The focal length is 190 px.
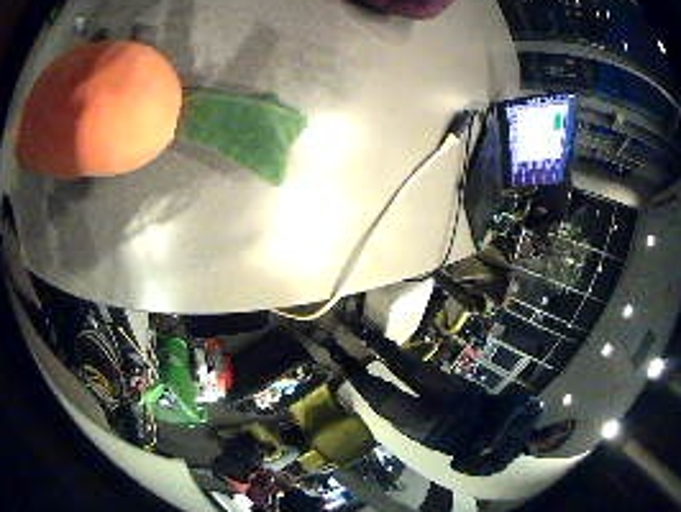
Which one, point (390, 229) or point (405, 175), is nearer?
point (405, 175)

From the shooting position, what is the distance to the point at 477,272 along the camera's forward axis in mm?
1201

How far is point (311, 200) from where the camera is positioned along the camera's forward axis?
14.5 centimetres

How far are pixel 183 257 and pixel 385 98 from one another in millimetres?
212

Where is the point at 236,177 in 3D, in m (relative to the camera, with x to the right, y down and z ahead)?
(-0.067, -0.046, 0.106)

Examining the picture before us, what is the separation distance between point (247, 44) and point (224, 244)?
13.4cm

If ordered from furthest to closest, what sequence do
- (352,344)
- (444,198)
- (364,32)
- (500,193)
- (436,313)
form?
(436,313) > (352,344) > (500,193) > (444,198) > (364,32)

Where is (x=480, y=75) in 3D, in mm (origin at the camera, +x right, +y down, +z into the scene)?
(291, -337, 209)

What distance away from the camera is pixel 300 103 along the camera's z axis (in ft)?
0.334

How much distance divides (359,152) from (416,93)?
108 mm

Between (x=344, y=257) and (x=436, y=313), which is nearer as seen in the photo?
(x=344, y=257)

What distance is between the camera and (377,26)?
3.48 inches

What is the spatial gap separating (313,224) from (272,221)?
0.115 ft

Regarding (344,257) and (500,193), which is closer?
(344,257)

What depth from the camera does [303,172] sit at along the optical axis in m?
0.130

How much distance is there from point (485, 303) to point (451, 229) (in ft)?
4.438

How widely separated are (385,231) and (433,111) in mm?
167

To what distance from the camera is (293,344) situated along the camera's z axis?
3.641 feet

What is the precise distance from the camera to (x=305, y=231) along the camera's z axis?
0.156 meters

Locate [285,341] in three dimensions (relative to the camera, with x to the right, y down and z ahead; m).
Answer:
(-0.321, 0.523, 1.124)

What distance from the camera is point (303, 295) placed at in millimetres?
189

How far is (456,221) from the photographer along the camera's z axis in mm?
314

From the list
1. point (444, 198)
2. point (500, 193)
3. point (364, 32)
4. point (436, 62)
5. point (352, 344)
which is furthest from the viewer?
point (352, 344)
